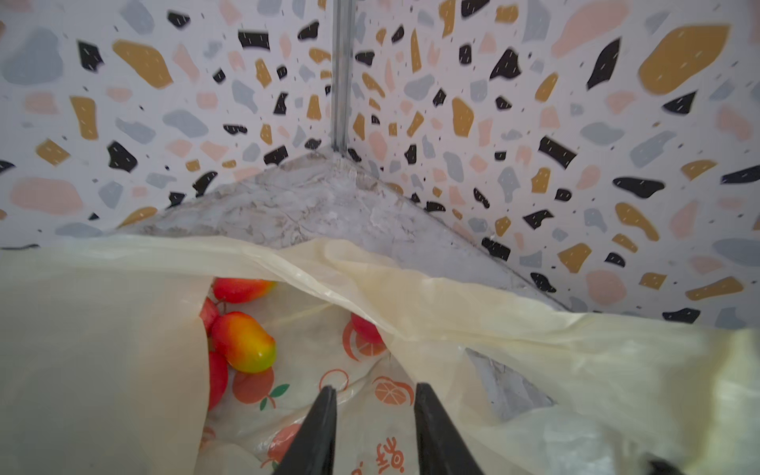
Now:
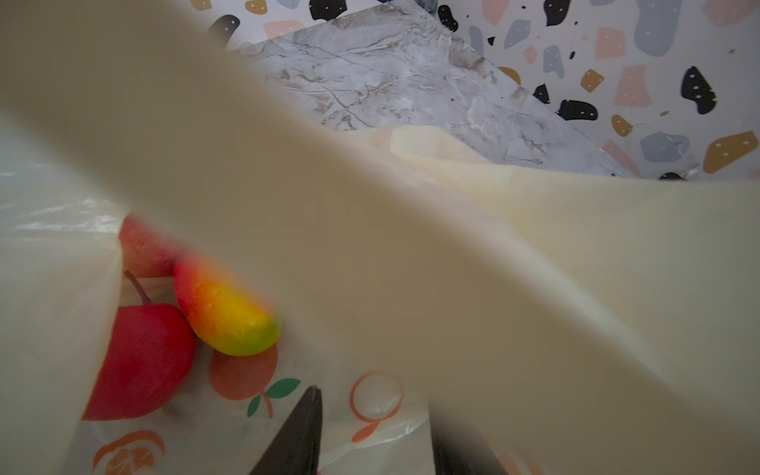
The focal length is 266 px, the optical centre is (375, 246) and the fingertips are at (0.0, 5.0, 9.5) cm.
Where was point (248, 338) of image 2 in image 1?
[262, 358]
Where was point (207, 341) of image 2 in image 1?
[236, 367]
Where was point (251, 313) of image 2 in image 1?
[264, 344]
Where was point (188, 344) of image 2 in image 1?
[224, 373]
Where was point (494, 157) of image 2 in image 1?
[387, 242]
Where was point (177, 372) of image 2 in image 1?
[218, 391]
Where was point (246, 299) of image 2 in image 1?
[260, 336]
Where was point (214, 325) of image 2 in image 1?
[243, 354]
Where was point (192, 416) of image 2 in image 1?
[226, 417]
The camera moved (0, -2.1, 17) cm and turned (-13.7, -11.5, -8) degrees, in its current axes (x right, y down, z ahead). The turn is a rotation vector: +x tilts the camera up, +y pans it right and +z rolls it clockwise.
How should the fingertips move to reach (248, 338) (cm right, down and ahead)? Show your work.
Same point in image 1: (262, 358)
Lens distortion: small
Without the rotation = (262, 358) rotated by (13.7, 11.5, 8) degrees = (317, 273)
Shift in x = 317 - 248 = 69 px
Pixels from centre = 317 - 375 = -58 px
Depth = (focal length * move right - pixels from centre * move ahead) / shift = (266 * 0 - (-58) * 17) / 69 = (0 - (-986)) / 69 = 986 / 69 = 14.3 cm
Right of the camera ≈ -6.8 cm
Down from the camera ≈ 4.6 cm
Offset = (right, down, depth) - fingertips = (-6.8, 4.6, 14.3) - (0.0, 5.0, 9.5) = (-6.8, -0.4, 4.8) cm
Between the fingers? no
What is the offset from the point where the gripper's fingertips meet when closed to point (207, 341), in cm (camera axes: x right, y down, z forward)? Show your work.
Same point in image 1: (236, 367)
Lens distortion: small
Without the rotation = (236, 367) rotated by (13.7, 11.5, 8) degrees = (296, 277)
Shift in x = 296 - 207 = 89 px
Pixels from centre = 296 - 375 = -79 px
Depth = (focal length * move right - pixels from centre * move ahead) / shift = (266 * 0 - (-79) * 17) / 89 = (0 - (-1343)) / 89 = 1343 / 89 = 15.1 cm
Right of the camera ≈ -9.5 cm
Down from the camera ≈ 5.0 cm
Offset = (right, down, depth) - fingertips = (-9.5, 5.0, 15.1) - (0.0, 5.0, 9.5) = (-9.5, 0.0, 5.6) cm
Between the fingers? no
